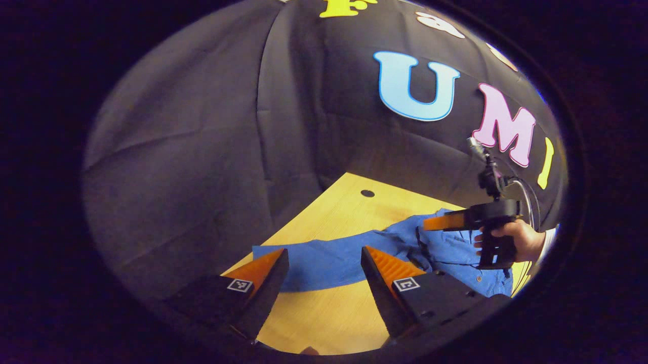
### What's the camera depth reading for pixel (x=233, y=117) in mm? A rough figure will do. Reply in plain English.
Approximately 431 millimetres.

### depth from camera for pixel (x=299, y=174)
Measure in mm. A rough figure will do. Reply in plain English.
The camera is 686 millimetres from pixel (x=299, y=174).

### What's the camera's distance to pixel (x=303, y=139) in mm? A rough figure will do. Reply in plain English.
Maybe 617 millimetres.

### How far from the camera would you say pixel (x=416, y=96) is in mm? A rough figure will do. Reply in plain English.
It's roughly 396 millimetres from the lens.

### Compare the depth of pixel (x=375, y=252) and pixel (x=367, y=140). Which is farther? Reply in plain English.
It's pixel (x=367, y=140).

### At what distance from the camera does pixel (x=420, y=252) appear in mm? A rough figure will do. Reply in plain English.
Depth: 290 millimetres.

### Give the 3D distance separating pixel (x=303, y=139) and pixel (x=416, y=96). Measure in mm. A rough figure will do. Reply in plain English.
Around 468 millimetres, point to point.

